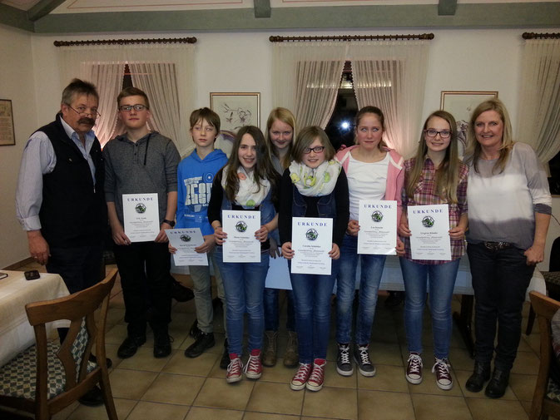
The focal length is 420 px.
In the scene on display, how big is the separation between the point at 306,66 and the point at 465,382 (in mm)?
3645

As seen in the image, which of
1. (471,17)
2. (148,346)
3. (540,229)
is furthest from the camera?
(471,17)

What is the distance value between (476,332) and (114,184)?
2.27 meters

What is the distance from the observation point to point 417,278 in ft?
7.52

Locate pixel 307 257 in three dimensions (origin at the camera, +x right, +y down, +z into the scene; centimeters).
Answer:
(14, 24, 211)

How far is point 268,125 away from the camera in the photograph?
2441mm

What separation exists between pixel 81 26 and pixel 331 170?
4349mm

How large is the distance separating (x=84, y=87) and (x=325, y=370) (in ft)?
7.01

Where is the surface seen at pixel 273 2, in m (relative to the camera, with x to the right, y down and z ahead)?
(-0.07, -2.31, 4.68)

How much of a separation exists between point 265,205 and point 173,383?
1.18 metres

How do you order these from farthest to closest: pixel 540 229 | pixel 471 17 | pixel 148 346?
pixel 471 17 > pixel 148 346 > pixel 540 229

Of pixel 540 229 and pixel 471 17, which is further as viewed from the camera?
pixel 471 17

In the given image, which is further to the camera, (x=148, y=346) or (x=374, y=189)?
(x=148, y=346)

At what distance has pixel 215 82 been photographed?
198 inches

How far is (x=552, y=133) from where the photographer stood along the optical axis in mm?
4559

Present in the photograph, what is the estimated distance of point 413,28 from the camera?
15.2ft

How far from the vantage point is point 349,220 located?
221cm

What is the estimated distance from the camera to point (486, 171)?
84.8 inches

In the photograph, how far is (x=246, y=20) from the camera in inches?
187

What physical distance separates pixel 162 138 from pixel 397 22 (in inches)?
127

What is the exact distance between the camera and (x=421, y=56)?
15.3 ft

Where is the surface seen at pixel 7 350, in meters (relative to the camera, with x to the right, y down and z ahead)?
(-1.08, 0.56, 1.67)
